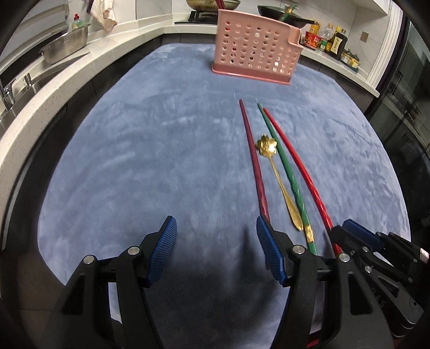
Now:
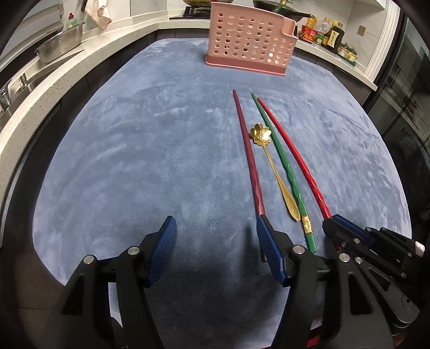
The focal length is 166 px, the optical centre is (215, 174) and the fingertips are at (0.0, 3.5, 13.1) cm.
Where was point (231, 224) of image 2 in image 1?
[238, 233]
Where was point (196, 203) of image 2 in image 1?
[204, 213]
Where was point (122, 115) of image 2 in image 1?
[130, 122]
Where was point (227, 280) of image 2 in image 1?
[233, 286]
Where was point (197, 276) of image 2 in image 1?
[205, 282]
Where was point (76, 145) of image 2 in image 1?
[82, 151]
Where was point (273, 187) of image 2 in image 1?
[278, 197]
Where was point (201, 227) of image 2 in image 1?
[209, 236]
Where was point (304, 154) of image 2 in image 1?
[308, 165]
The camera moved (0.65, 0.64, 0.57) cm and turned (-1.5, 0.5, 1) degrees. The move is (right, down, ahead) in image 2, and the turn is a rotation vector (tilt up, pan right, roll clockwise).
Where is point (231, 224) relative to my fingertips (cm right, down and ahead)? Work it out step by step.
Match in image 1: (238, 233)
Lens distortion: small
Without the rotation = (238, 233) rotated by (1.5, -0.5, -1) degrees = (237, 228)
Disparity in x = 237 - 231 = 6 px, too small to triangulate
Depth by eye ≈ 14.0 cm
Right of the camera ≈ 1.4 cm
Down from the camera ≈ 4.4 cm
From the fingertips = (right, down, depth) - fingertips = (1.4, 4.4, 14.0) - (0.0, 3.5, 13.1) = (1.4, 0.9, 0.9) cm
Would the fingertips close on that exact spot? maybe
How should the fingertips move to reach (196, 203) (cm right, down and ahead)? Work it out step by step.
Match in image 1: (204, 213)
Lens distortion: small
Without the rotation = (204, 213) rotated by (1.5, -0.5, -1) degrees = (203, 209)
Disparity in x = 203 - 196 = 7 px, too small to triangulate
Depth by eye ≈ 14.7 cm
Right of the camera = (x - centre x) * depth / focal length = (196 - 215) * 14.7 / 166 = -1.7 cm
Down from the camera = (y - centre y) * depth / focal length = (203 - 174) * 14.7 / 166 = 2.6 cm
From the fingertips = (right, down, depth) - fingertips = (-1.7, 2.6, 14.7) - (0.0, 3.5, 13.1) = (-1.7, -0.9, 1.6) cm
Would the fingertips close on that exact spot? no
